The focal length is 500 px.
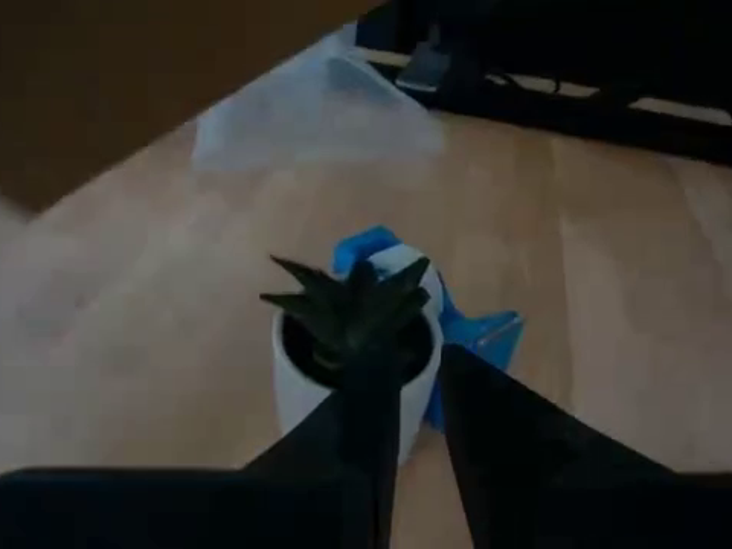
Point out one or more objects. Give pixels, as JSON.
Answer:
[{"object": "white plant pot", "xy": [346, 359]}]

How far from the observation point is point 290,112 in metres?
0.56

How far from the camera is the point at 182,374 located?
11.22 inches

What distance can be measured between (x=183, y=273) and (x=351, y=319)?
0.19 m

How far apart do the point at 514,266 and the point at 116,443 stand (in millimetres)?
292

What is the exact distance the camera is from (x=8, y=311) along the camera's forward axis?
0.31 meters

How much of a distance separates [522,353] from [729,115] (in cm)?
58.4

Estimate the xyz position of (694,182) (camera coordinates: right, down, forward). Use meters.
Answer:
(0.348, -0.098, 0.516)

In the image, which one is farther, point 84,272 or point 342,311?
point 84,272

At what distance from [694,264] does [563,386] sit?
200 millimetres

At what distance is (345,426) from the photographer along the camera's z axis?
6.7 centimetres

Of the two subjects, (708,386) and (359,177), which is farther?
(359,177)

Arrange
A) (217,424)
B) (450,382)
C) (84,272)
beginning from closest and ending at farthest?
(450,382), (217,424), (84,272)

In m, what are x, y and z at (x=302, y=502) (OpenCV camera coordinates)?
(-0.004, 0.016, 0.034)

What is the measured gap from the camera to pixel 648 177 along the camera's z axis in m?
0.51

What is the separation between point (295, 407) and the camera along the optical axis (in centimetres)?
21.1

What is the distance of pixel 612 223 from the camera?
0.44 metres

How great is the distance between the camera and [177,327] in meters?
0.31
